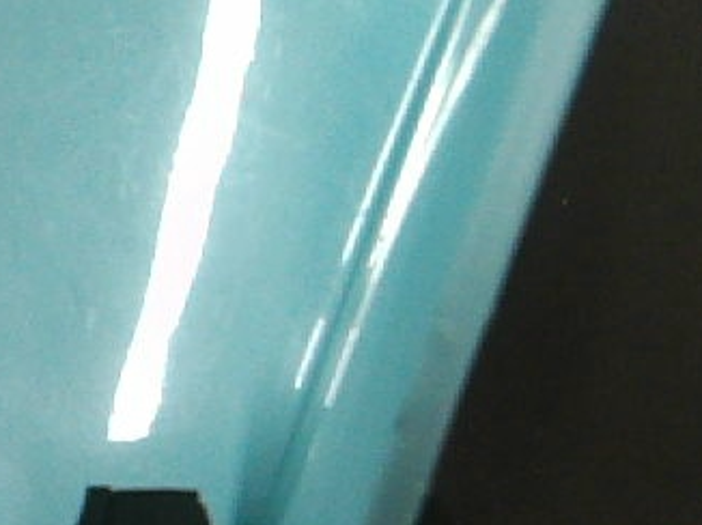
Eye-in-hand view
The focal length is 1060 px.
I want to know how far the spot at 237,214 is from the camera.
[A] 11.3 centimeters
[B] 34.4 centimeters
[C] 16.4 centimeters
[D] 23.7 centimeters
[C] 16.4 centimeters
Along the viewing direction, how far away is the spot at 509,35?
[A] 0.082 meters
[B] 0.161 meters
[B] 0.161 meters
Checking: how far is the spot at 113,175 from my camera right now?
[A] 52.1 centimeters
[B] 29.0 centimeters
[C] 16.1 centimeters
[C] 16.1 centimeters
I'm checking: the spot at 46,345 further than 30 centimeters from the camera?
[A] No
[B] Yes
[A] No
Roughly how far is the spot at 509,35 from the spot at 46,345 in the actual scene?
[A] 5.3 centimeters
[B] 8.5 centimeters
[B] 8.5 centimeters
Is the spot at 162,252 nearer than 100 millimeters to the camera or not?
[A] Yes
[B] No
[B] No
